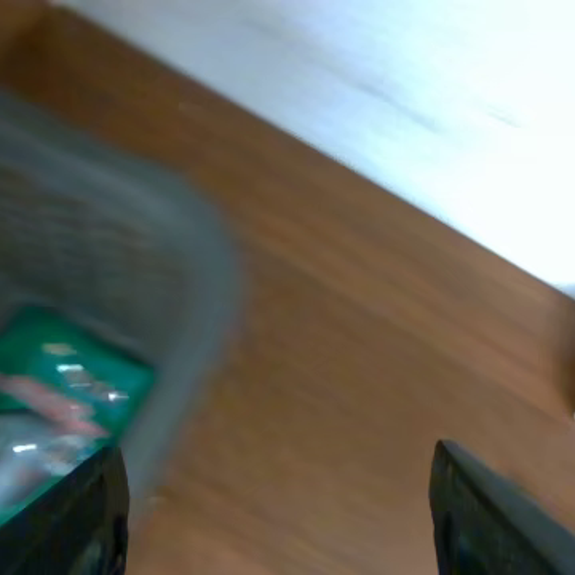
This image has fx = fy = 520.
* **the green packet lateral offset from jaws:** left by 20 cm
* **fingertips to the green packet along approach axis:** 28 cm
